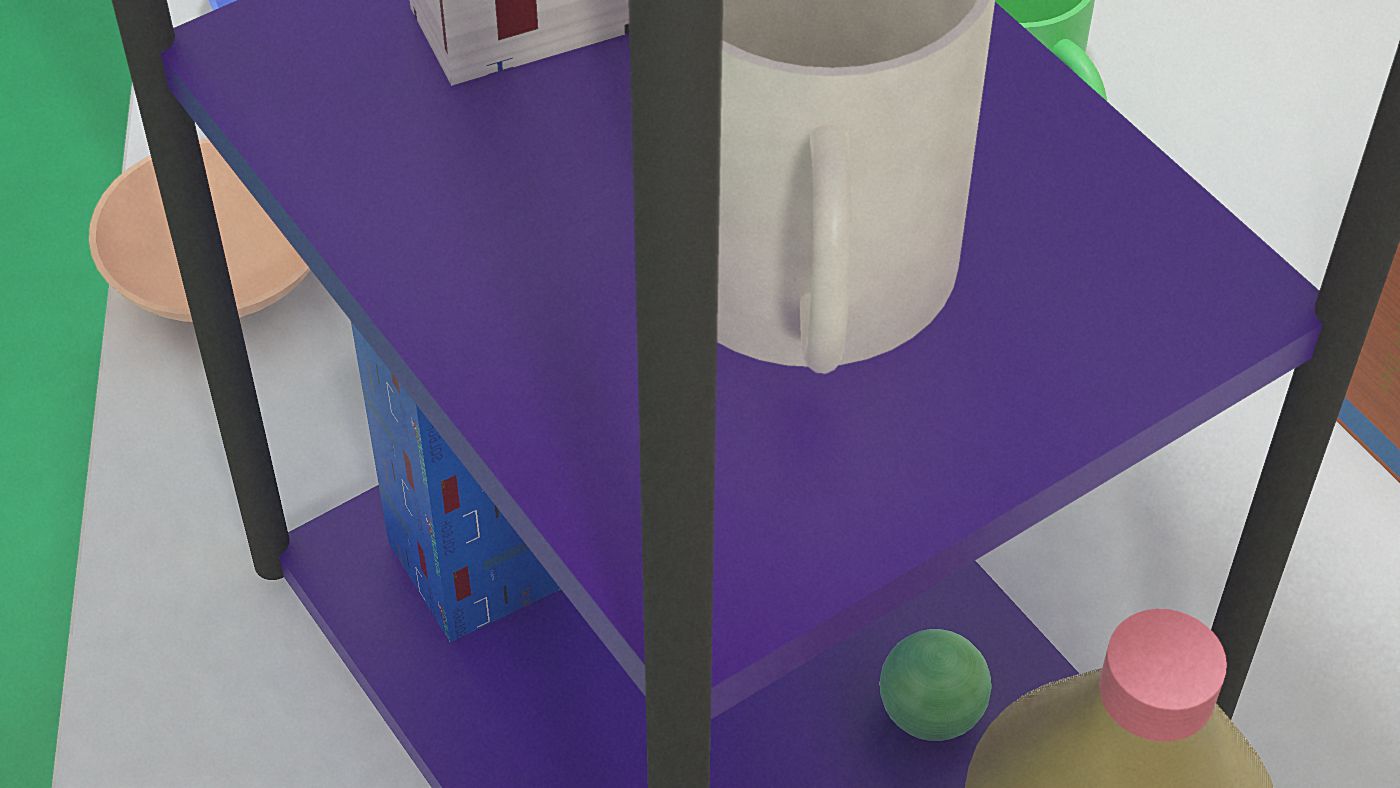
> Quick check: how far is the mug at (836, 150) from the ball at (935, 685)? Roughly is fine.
I get 351 millimeters.
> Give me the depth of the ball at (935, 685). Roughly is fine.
897 millimeters or so.
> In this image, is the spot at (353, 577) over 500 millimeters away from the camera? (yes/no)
yes
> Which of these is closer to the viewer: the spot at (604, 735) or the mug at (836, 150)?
The nearer one is the mug at (836, 150).
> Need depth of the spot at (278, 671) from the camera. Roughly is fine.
It's roughly 963 millimeters from the lens.
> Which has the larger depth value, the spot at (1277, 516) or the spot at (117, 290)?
The spot at (117, 290), by depth.
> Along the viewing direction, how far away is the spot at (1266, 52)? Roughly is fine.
It's about 1189 millimeters away.
